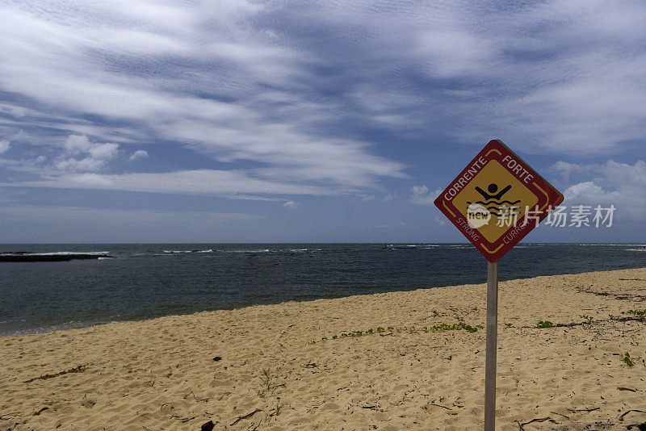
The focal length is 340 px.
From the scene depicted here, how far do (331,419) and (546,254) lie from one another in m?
79.9

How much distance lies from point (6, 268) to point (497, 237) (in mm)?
60159

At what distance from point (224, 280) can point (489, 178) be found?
27364 mm

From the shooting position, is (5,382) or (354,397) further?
(5,382)

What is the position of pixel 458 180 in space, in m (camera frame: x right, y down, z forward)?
(1.12, -0.29, 2.81)

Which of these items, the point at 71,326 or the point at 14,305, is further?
the point at 14,305

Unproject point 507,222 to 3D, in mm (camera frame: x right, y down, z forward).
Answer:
(1404, 52, 2580)

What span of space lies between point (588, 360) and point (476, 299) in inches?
364

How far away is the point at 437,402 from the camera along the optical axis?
4.74 meters

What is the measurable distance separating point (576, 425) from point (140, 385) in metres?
7.05

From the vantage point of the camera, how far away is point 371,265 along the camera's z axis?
43.7 m

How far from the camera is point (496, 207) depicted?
2.62 m

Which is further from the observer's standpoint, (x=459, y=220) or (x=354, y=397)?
(x=354, y=397)

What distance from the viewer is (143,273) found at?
34625 millimetres

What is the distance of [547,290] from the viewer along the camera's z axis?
54.5ft

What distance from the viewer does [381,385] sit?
5.66 metres

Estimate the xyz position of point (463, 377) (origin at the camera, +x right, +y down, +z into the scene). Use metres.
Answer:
(2.28, 2.62, 5.49)

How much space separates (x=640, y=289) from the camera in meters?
15.7

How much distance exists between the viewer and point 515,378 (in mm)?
5184

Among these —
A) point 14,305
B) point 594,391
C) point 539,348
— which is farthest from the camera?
point 14,305

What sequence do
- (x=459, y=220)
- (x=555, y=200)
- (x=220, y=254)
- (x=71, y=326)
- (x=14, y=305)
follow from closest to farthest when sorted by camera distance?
(x=555, y=200) < (x=459, y=220) < (x=71, y=326) < (x=14, y=305) < (x=220, y=254)

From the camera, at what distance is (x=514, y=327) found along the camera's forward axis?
28.1 ft

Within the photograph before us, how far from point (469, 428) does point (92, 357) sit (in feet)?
28.7
